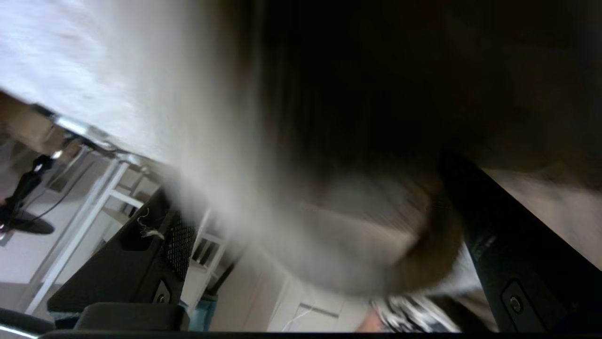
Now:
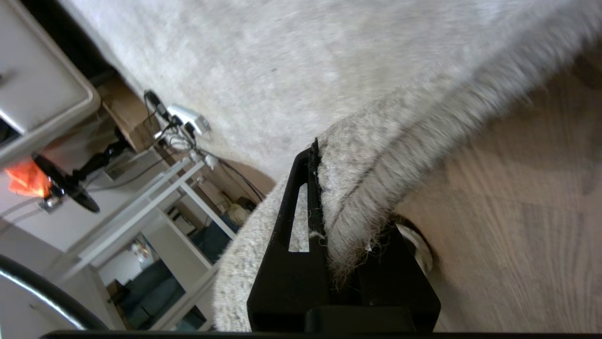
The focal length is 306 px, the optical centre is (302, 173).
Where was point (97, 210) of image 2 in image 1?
[50, 230]
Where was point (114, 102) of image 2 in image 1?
[7, 123]
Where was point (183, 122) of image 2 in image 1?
[79, 133]
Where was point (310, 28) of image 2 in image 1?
[65, 65]
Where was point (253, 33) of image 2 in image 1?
[33, 65]
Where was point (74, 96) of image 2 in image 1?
out of view
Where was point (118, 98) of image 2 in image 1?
[9, 117]
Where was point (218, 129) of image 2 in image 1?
[113, 136]
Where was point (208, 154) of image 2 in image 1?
[129, 153]
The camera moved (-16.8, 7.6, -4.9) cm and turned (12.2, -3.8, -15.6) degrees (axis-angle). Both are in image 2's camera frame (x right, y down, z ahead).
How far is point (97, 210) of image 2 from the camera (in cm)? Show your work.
Match in image 1: (50, 230)
Lens distortion: small
With the camera's turn undone = (50, 230) rotated by (-12.2, 3.8, 15.6) degrees = (59, 227)
Shift in x = 59 - 97 = -38 px
Pixels from centre = 59 - 302 = -243 px
Depth = (focal length * move right - pixels from centre * move ahead) / shift = (306 * (-16.8) - (-243) * (-4.9)) / (-38) = (-5140.8 - 1190.7) / (-38) = -6331.5 / (-38) = 166.6 cm
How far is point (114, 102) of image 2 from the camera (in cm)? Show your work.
Match in image 1: (7, 123)
Lens distortion: too large to triangulate
Depth ~ 132.4 cm
